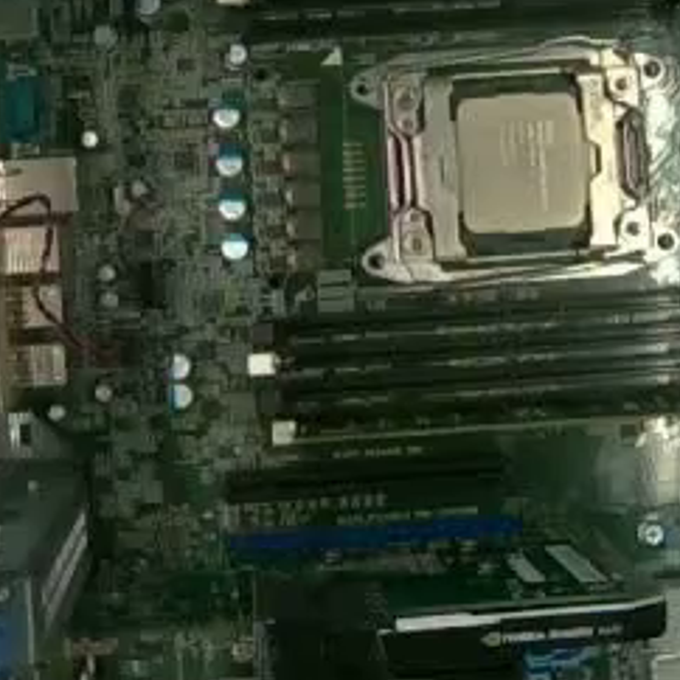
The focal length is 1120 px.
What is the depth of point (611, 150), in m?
0.354
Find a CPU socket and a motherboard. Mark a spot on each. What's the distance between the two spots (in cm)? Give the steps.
CPU socket: at (518, 158), depth ~ 35.2 cm
Motherboard: at (467, 271), depth ~ 35.5 cm
Difference across the image ~ 3.9 cm
Depth difference = 35.5 - 35.2 = 0.3 cm
Total distance = sqrt(difference across the image**2 + depth difference**2) = sqrt(3.9**2 + 0.3**2) = 3.9 cm
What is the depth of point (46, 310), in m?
0.337
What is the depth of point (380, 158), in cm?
35.7
